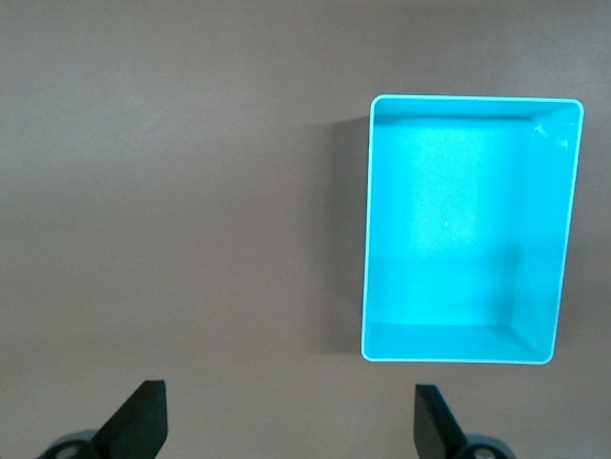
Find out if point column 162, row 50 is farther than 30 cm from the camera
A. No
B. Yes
B.
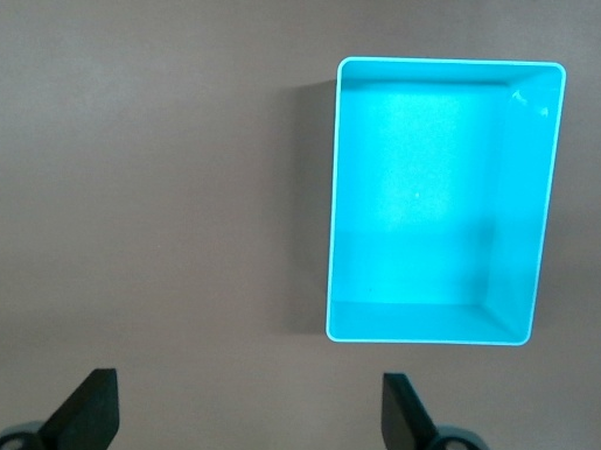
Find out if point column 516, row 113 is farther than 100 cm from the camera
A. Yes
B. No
B.
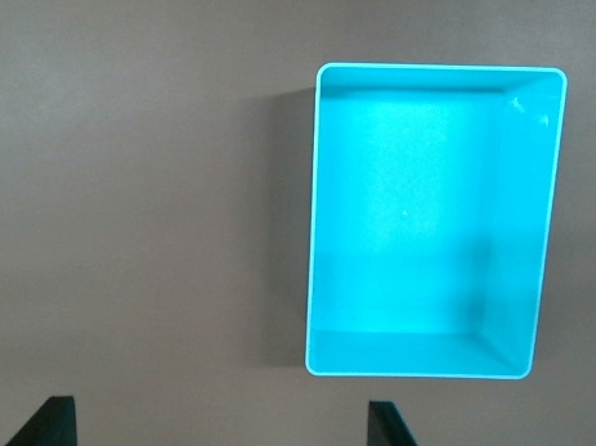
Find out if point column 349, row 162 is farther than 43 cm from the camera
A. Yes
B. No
A.
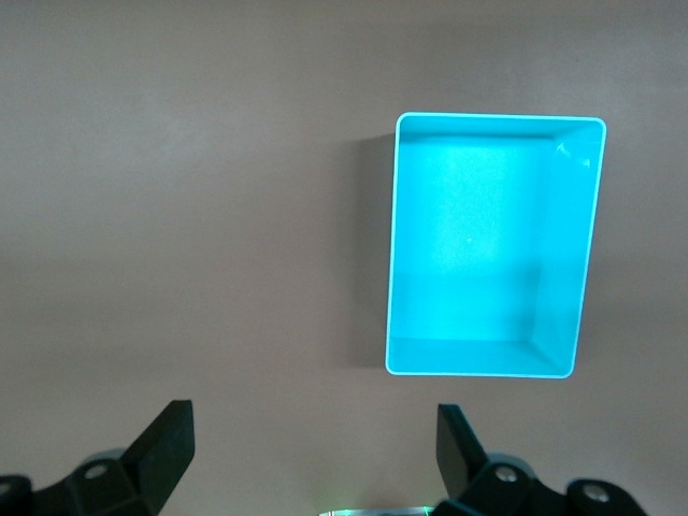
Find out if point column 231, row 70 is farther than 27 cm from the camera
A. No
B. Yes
B.
